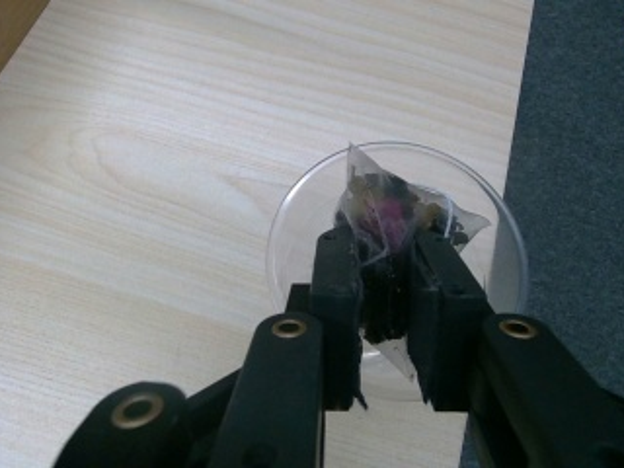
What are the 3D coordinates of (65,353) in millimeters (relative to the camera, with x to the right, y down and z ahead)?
(-107, 53, 193)

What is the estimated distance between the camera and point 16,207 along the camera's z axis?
0.706 feet

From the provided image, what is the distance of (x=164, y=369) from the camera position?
19.1 cm

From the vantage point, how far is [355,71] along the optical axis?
0.803ft

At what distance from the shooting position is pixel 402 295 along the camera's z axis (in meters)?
0.094

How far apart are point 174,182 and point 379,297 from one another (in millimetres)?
156

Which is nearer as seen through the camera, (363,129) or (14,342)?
(14,342)

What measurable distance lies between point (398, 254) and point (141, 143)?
0.179 m

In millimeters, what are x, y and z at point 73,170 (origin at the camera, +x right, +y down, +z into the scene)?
(-120, -32, 222)

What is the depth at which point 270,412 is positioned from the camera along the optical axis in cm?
5.4

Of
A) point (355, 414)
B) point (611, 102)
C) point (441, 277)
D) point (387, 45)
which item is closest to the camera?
point (441, 277)

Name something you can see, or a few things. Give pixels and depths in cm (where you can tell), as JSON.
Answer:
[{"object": "clear dish", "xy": [295, 234]}, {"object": "tea bag", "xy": [394, 207], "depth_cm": 10.3}]

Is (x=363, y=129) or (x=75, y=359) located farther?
(x=363, y=129)

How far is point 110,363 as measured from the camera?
19.1 centimetres

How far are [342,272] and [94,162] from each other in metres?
0.187

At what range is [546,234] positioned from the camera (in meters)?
0.904

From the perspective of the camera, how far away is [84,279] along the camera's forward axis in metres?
0.204
